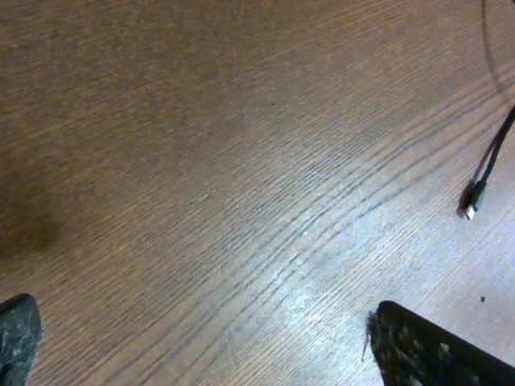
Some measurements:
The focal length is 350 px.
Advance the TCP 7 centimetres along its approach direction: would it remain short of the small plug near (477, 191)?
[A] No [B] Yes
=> [B]
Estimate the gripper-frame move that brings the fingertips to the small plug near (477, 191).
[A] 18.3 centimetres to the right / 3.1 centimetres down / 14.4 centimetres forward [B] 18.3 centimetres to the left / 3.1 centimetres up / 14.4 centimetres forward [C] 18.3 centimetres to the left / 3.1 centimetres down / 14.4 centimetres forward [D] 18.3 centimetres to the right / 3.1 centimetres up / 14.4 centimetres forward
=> [A]
